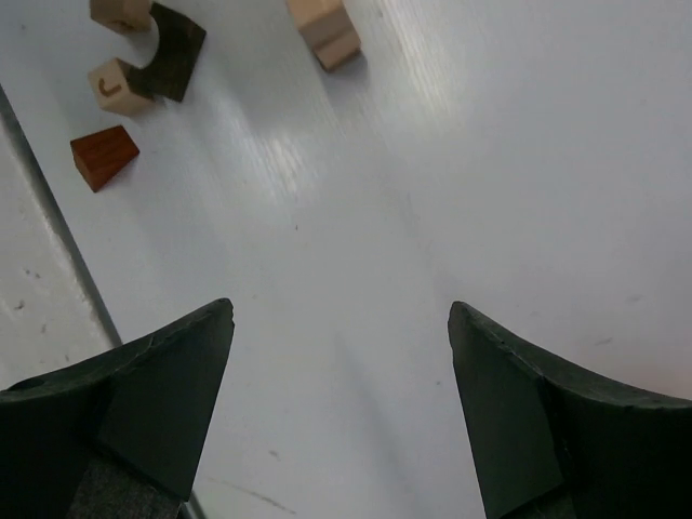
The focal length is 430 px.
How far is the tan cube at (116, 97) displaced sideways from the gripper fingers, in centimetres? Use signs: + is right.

-17.7

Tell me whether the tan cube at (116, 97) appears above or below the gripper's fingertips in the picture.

Above.

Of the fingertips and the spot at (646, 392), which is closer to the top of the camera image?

The fingertips.

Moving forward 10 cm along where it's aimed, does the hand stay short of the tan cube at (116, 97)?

Yes.

